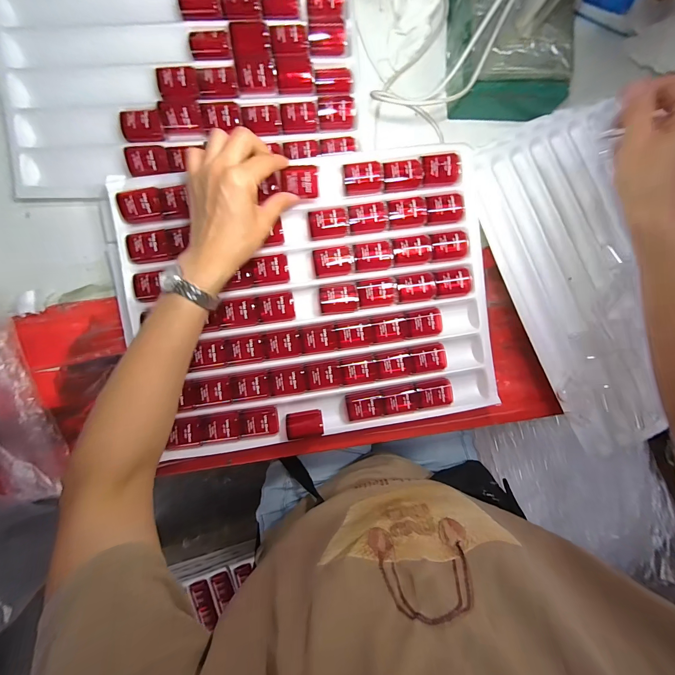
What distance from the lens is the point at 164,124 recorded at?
33.8cm

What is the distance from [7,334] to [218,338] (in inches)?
8.77

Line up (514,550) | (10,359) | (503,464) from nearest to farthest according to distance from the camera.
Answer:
(514,550) < (10,359) < (503,464)

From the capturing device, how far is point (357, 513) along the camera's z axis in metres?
0.33

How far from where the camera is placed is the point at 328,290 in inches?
13.05

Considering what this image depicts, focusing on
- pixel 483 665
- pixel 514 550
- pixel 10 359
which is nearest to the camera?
pixel 483 665

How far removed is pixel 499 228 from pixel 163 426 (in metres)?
0.41

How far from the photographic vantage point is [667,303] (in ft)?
0.91

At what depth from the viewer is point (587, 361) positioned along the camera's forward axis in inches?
14.34

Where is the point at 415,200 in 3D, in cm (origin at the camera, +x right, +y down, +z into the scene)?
(8.5, -14.9, 33.2)

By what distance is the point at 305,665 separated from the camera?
173 millimetres

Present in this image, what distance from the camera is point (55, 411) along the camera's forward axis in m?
0.36

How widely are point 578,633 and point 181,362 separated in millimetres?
331

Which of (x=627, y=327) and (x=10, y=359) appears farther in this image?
(x=627, y=327)

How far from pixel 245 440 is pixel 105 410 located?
14.3cm

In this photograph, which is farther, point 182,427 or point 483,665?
point 182,427

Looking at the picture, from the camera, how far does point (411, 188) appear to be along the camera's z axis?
33.7 cm

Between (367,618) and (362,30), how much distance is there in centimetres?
56.9

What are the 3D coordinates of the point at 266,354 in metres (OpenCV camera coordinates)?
(-0.077, 0.019, 0.333)

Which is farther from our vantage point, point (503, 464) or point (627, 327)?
point (503, 464)

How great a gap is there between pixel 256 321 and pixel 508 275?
295 mm

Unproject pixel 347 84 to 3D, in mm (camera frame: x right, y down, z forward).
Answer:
(12, -289, 347)

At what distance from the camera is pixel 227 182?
25.1 cm
